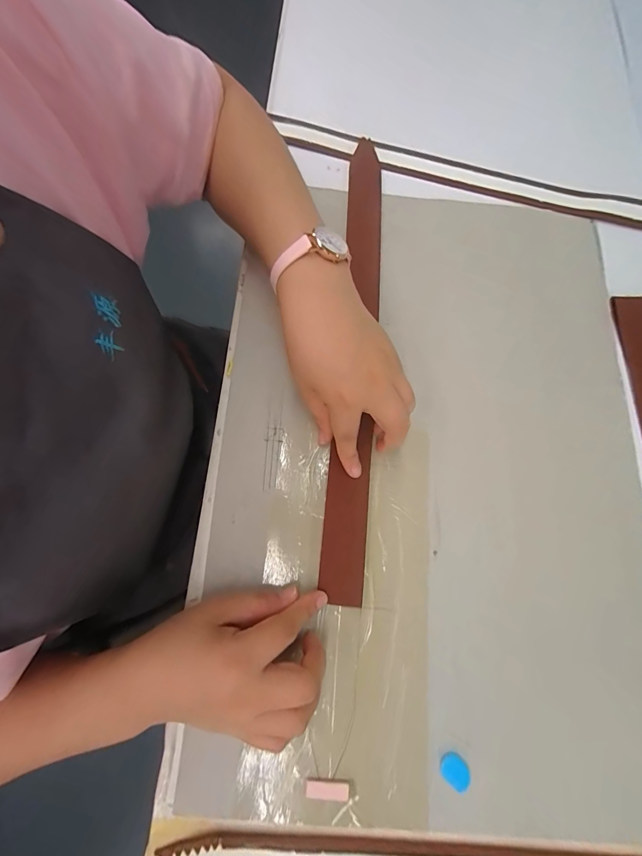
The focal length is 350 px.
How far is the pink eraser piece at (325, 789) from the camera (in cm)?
24.5
